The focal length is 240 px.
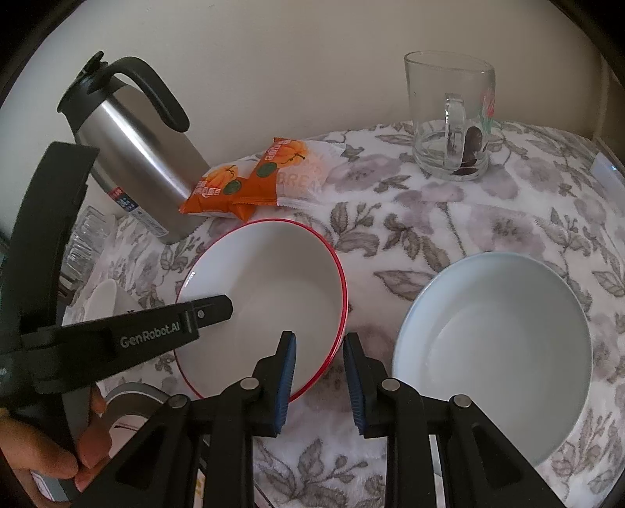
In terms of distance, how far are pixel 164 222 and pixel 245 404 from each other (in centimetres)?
27.0

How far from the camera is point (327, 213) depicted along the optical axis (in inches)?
8.24

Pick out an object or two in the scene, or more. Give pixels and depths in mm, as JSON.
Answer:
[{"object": "floral cloth", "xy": [449, 219], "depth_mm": 169}, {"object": "pale blue bowl", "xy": [496, 344], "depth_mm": 108}]

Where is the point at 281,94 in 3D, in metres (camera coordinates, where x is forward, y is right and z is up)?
(0.264, -0.050, 0.253)

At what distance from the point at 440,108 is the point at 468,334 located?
0.533 ft

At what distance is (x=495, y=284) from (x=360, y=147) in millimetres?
217

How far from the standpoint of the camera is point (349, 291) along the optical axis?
17.2cm

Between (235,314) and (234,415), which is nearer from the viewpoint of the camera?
(234,415)

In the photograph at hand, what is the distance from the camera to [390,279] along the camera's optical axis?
16.6 centimetres

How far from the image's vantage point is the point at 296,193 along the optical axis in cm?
21.0

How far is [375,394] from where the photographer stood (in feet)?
0.23

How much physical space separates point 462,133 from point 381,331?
156 millimetres

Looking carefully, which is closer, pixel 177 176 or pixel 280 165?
pixel 280 165

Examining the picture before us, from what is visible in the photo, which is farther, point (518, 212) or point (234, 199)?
point (234, 199)

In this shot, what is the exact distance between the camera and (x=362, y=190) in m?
0.21

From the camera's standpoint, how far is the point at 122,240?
0.38 metres

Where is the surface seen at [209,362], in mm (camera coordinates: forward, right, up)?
(137, -69, -56)

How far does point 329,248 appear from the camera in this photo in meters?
0.12
